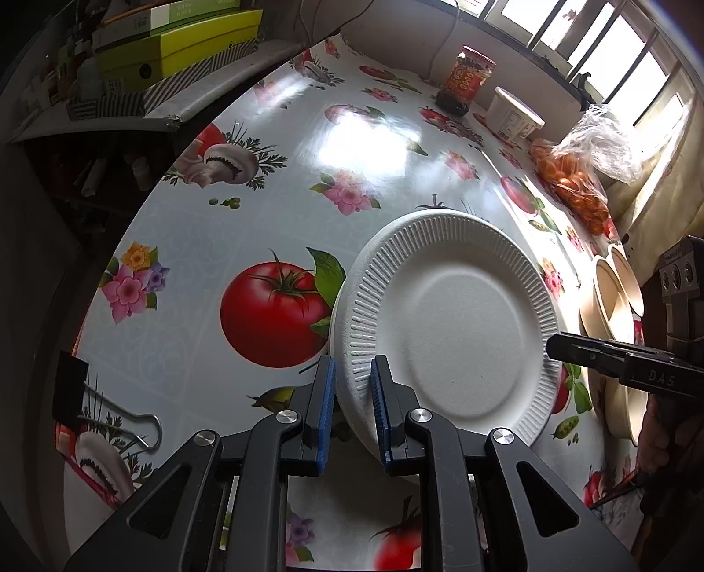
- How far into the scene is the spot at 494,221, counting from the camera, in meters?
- ~0.257 meters
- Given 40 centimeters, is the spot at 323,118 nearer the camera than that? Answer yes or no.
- yes
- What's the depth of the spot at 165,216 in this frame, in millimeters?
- ~159 millimeters
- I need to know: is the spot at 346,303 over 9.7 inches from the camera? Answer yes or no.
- no
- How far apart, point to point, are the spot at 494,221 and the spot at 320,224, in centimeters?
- ~19.2 centimeters
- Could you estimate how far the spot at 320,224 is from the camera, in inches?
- ~7.6 inches
